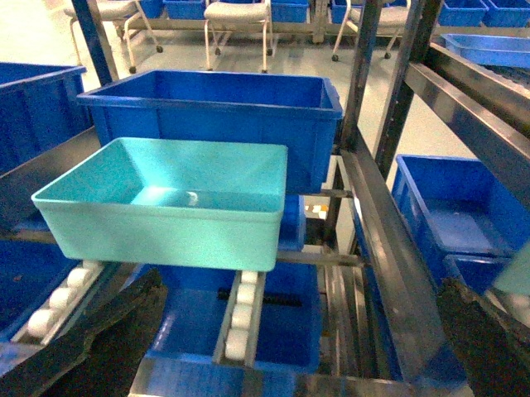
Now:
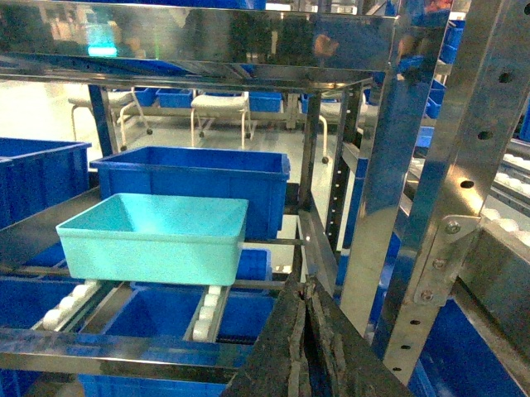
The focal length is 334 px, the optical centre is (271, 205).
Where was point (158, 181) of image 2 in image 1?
[168, 121]
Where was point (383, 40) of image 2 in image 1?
out of view
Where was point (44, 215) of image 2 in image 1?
[33, 165]
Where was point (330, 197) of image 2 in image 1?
[381, 134]
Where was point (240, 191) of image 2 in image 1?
[275, 133]
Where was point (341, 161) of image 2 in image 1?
[404, 87]
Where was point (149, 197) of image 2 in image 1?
[158, 142]
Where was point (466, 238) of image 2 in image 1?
out of view
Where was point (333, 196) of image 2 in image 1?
[385, 133]
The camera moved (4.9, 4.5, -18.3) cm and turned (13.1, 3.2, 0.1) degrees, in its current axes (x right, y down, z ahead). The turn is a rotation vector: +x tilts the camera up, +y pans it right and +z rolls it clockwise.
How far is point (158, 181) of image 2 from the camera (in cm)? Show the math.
Same point in image 1: (168, 121)
Lens distortion: small
With the camera's turn undone = (168, 121) rotated by (-13.1, -3.2, -0.1) degrees = (151, 198)
Parallax in y = 198 - 181 = 17 px
Pixels from centre = 198 - 205 = -7 px
Depth = (focal length · move down - pixels from centre · move ahead) / parallax = (334 · 4.5 - (-7) · (-18.3)) / 17 = (1503 - 128.1) / 17 = 1374.9 / 17 = 80.9 cm
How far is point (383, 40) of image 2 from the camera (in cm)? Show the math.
Same point in image 1: out of view, so can't triangulate
Estimated depth ≈ 23.7 cm
